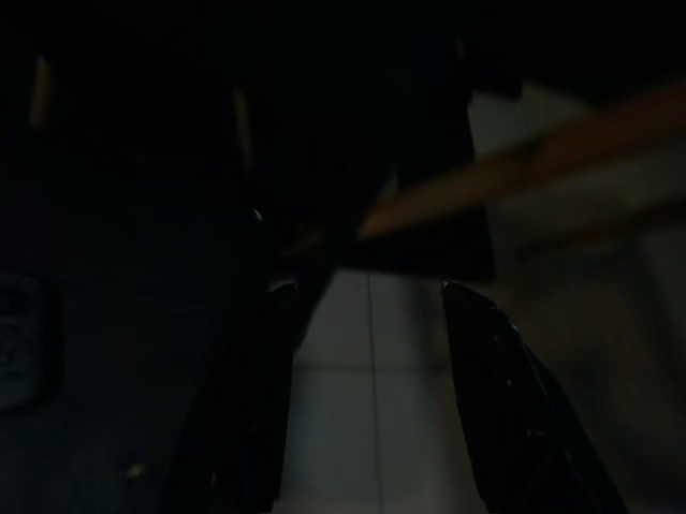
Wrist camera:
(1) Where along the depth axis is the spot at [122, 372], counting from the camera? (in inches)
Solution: The distance from the camera to the spot at [122, 372] is 12.1in.
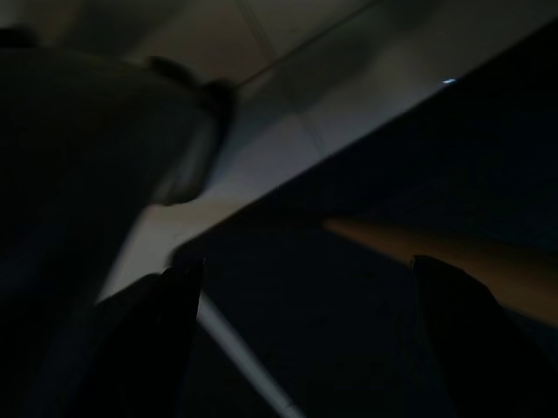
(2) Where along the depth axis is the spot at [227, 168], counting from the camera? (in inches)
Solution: The distance from the camera to the spot at [227, 168] is 24.4in.
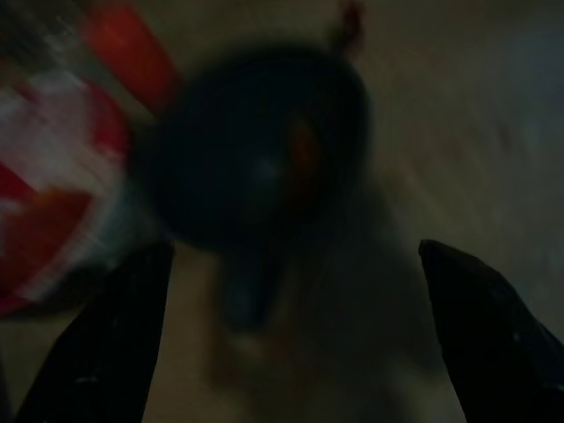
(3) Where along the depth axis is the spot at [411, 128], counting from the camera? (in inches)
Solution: The distance from the camera to the spot at [411, 128] is 8.8in.
